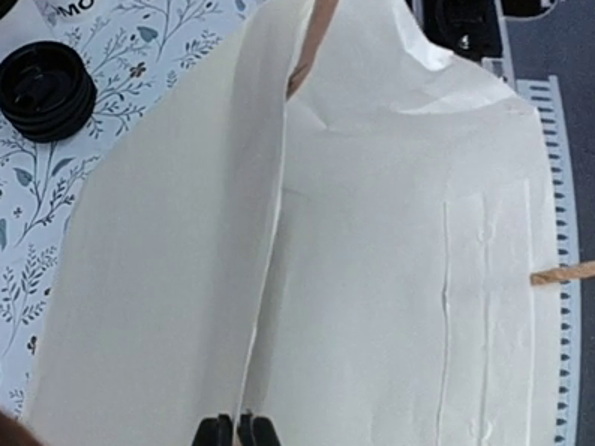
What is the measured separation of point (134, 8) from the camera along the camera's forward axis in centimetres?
50.8

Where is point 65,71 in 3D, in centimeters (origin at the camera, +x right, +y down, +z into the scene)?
(-21.9, -14.3, 43.3)

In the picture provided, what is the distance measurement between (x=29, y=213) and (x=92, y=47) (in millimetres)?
197

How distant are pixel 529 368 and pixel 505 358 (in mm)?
20

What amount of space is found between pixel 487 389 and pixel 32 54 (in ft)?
1.594

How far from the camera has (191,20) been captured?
0.485 metres

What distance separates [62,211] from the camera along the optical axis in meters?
0.421

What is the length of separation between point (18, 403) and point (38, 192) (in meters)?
0.196

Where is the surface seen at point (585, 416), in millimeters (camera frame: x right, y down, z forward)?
(200, 135, 300)

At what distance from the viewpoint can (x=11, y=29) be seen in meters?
0.414

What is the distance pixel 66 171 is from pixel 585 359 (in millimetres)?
457

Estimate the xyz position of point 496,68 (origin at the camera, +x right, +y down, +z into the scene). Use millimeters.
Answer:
(174, -129, 405)

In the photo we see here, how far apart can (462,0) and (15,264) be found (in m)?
0.476

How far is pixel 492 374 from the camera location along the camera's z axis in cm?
34.9

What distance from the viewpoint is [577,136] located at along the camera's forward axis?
0.374 m

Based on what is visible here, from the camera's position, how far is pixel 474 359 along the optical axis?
13.95 inches

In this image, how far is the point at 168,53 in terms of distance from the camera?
0.472 metres

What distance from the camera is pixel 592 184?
0.358m
